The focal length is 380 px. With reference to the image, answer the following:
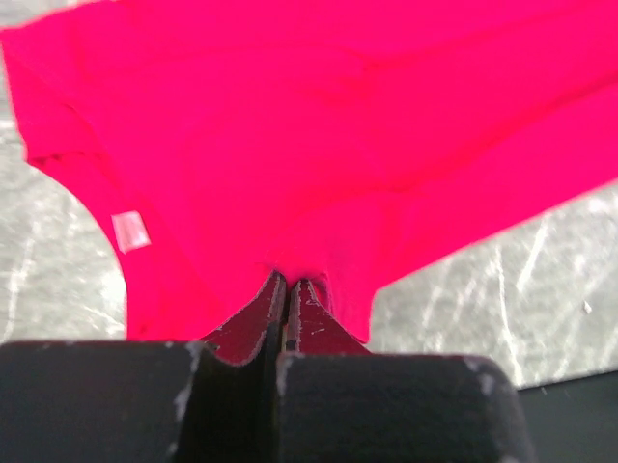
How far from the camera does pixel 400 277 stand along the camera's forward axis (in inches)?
12.66

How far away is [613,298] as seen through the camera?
1.217 ft

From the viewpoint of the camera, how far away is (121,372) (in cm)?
3.2

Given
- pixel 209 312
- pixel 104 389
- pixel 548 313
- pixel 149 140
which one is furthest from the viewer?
pixel 548 313

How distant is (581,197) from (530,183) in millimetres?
67

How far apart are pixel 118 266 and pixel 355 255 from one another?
18.5cm

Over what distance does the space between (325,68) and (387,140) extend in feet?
0.237

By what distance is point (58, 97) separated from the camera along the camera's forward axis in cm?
25.7

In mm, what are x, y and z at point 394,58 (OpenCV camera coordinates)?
(67, -135, 289)

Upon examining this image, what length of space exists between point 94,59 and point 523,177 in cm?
34.3

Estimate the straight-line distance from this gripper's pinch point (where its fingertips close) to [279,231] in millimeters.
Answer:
150

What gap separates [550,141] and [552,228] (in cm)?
8.3

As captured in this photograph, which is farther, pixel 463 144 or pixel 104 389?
pixel 463 144

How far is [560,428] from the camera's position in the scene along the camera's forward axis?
1.259 feet

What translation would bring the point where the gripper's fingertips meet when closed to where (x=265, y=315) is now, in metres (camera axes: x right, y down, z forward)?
(-0.005, 0.003, -0.053)

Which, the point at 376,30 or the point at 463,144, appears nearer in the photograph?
the point at 376,30

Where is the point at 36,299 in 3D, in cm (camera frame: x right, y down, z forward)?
(-20.7, 5.0, 28.5)

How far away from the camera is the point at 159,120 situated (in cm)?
26.8

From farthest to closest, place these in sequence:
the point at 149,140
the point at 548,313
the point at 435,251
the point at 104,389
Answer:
the point at 548,313, the point at 435,251, the point at 149,140, the point at 104,389

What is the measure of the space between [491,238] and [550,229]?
6.1 centimetres

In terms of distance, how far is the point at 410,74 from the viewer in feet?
0.962

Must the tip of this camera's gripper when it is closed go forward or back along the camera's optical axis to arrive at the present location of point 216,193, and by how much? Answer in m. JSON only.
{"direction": "forward", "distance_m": 0.137}

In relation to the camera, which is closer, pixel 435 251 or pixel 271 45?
pixel 271 45

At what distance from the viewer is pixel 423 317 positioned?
34.1 cm

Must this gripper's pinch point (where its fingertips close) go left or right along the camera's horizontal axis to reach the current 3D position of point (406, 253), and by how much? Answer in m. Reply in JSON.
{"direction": "right", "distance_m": 0.088}

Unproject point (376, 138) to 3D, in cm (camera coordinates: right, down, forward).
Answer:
(5.4, -7.5, 29.8)

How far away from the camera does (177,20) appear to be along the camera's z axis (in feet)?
0.860
